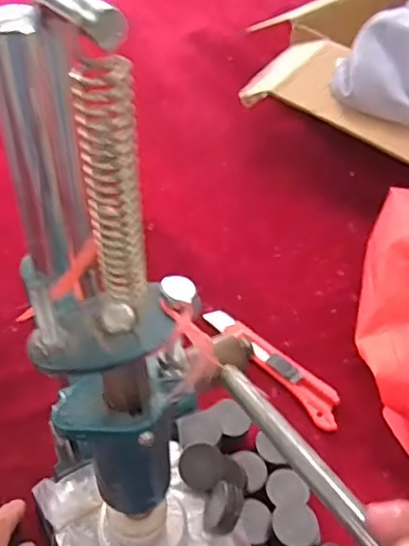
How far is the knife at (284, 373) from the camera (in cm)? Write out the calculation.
Edges: (212, 311), (337, 428)
Physical size across the line of sight ≈ 15.6 cm
Apparent size = sqrt((337 - 212)^2 + (428 - 311)^2) = 171 px
Focal length ≈ 600 px
Distance from the camera = focal length * physical size / apparent size = 600 * 15.6 / 171 = 54.7 cm
